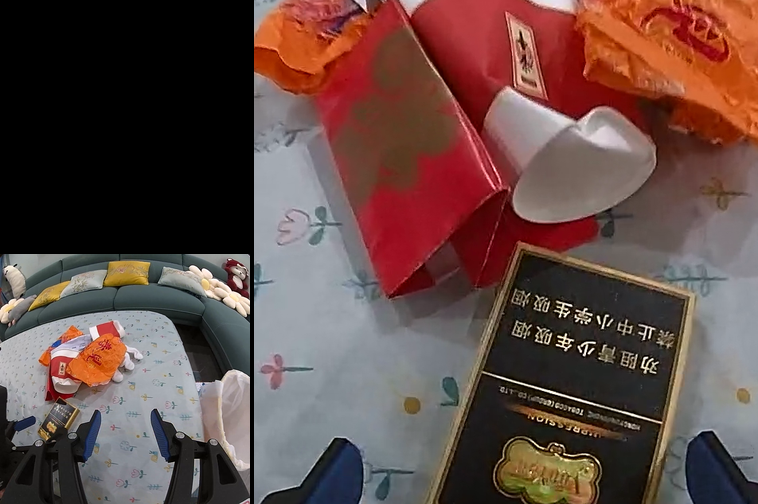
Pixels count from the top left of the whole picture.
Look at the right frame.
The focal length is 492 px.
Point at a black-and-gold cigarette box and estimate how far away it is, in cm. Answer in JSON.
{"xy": [559, 424], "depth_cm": 11.9}
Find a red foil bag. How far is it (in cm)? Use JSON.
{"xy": [407, 154], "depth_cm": 12.7}
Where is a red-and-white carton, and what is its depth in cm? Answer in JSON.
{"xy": [519, 52], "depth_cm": 12.7}
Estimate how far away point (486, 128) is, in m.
0.12
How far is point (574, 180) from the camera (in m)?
0.13
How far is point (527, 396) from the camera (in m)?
0.12
